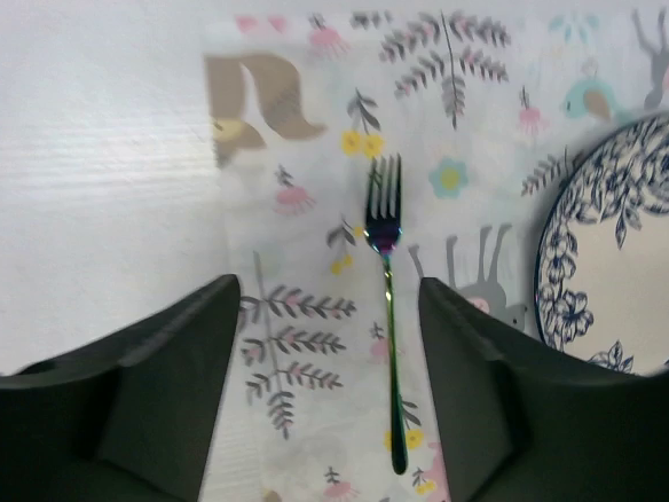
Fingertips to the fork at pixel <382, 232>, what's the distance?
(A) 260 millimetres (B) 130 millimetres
B

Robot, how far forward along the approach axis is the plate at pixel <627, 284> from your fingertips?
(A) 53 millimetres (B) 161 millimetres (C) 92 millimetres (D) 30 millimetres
C

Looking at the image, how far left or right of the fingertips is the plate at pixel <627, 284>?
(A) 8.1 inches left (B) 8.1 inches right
B

